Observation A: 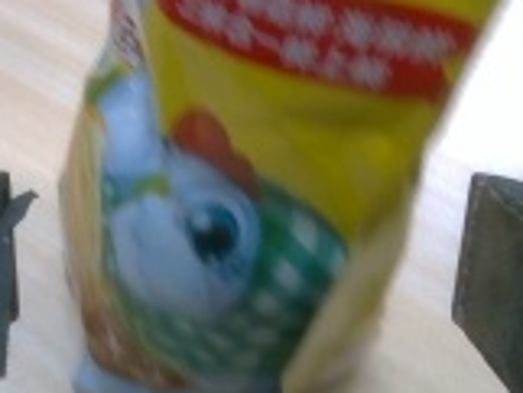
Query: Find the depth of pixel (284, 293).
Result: 10.1 centimeters.
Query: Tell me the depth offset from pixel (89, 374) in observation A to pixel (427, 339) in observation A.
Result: 3.0 centimeters.
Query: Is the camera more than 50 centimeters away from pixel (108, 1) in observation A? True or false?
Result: False.
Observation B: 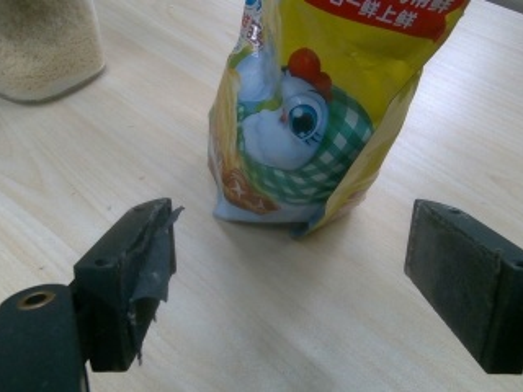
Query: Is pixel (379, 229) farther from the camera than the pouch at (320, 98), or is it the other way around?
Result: Pixel (379, 229).
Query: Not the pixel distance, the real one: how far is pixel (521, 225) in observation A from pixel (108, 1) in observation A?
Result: 24.4 centimeters.
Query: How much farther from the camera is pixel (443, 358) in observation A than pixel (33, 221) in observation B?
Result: 2.5 centimeters.
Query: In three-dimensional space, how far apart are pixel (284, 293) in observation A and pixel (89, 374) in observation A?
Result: 7.7 centimeters.
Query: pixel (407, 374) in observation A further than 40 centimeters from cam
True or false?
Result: False.
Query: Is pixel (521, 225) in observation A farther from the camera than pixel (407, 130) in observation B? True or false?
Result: False.
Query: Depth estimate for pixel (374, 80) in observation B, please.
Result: 9.7 centimeters.
